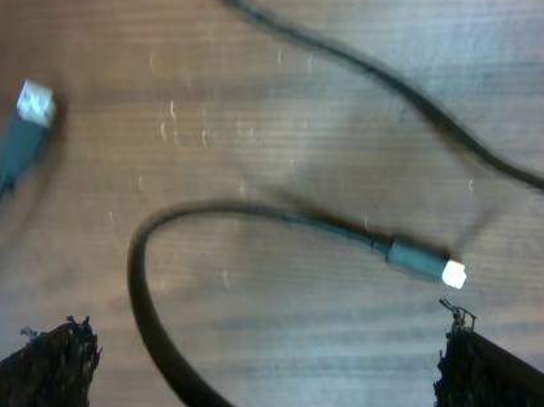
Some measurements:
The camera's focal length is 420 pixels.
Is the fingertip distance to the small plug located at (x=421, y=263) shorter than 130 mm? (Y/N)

Y

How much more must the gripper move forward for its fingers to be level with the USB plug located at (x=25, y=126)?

roughly 125 mm

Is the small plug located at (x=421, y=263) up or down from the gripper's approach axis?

down

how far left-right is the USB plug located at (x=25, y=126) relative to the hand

left: 120 mm

